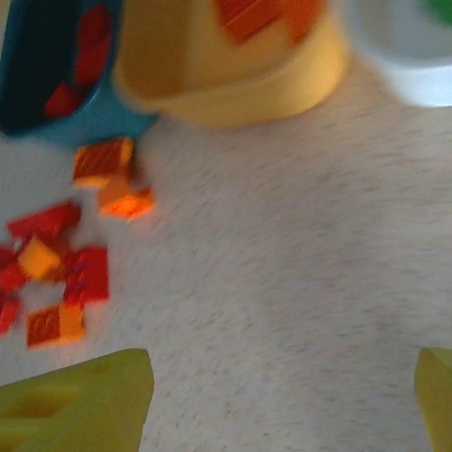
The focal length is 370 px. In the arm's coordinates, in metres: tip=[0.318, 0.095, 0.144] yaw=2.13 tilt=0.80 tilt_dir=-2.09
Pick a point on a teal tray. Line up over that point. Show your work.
Teal tray: at (17, 66)
Going straight down, the gripper lands at: (384, 337)
Error right in the picture ≈ -0.310 m
Error up in the picture ≈ 0.244 m
Picture right, in the arm's axes = (cos(yaw), sin(yaw)) = (cos(2.13), sin(2.13)) = (-0.531, 0.848)
Picture up, in the arm's axes = (-sin(yaw), cos(yaw)) = (-0.848, -0.531)
Move = error right * picture right + error up * picture up = -0.310 * (-0.531, 0.848) + 0.244 * (-0.848, -0.531) = (-0.042, -0.392) m
Target = tip + move = (0.318, 0.095) + (-0.042, -0.392) = (0.276, -0.297) m
Distance to move = sqrt((-0.042)^2 + (-0.392)^2) = 0.394 m
Lined up before the move (within 0.02 m)? 0.394 >= 0.02, so no
